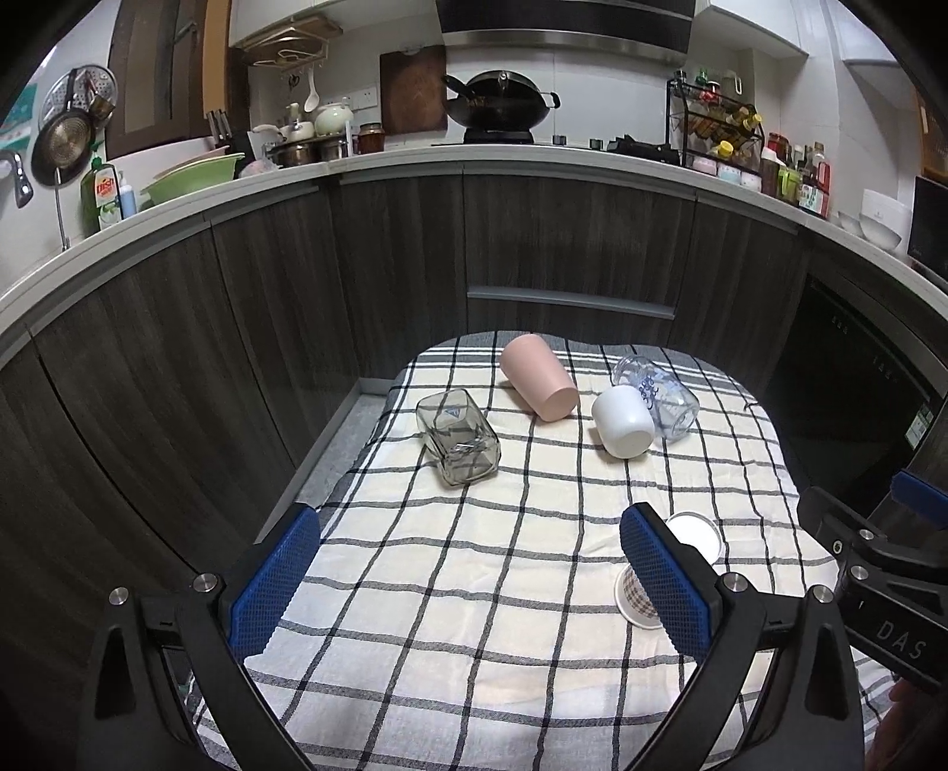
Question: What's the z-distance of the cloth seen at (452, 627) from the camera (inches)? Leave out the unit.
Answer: 10.1

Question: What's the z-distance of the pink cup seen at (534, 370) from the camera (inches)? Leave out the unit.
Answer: 17.8

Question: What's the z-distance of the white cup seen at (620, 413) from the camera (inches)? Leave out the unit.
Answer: 15.1

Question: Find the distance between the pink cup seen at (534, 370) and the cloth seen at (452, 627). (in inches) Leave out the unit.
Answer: 12.3

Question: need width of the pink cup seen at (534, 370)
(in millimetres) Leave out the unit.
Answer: 67

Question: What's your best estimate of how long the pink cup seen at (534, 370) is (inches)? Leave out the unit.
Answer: 4.8

